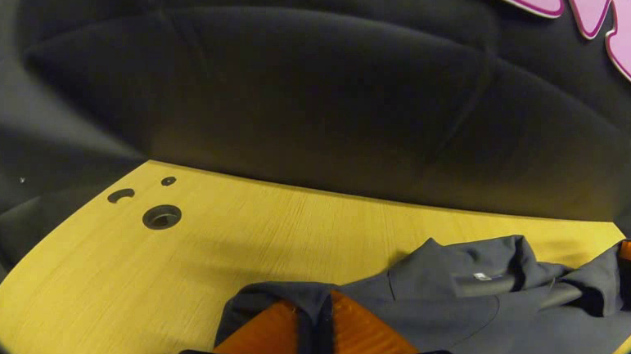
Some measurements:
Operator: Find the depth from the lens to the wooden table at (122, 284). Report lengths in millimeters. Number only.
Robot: 168
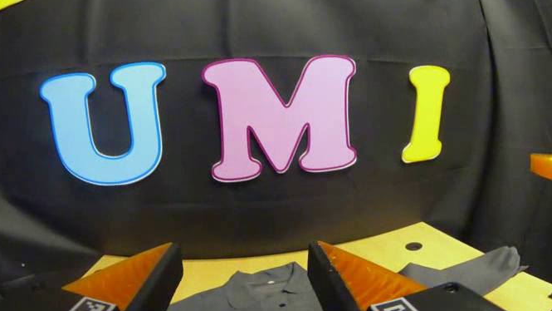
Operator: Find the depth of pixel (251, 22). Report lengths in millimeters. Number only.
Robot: 523
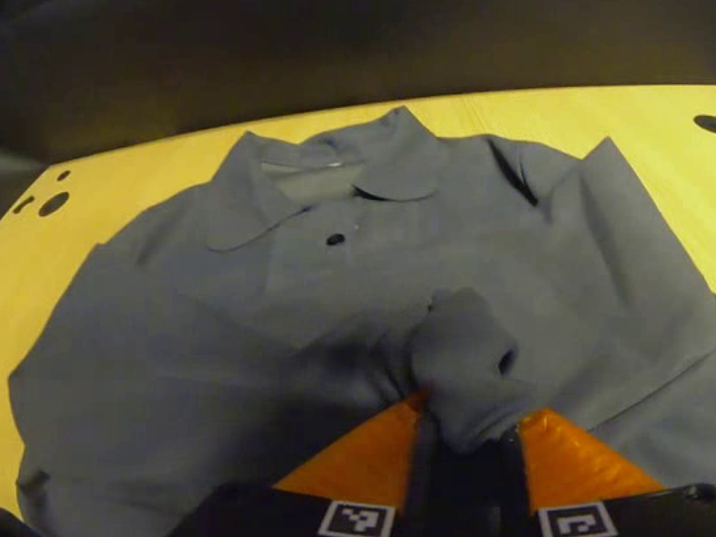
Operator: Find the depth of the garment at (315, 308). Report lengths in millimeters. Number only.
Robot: 235
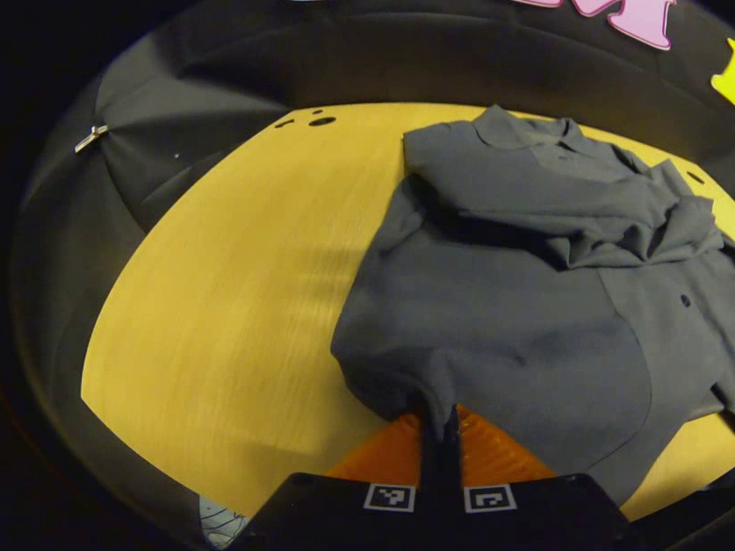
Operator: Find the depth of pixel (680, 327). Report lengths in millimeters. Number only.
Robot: 122
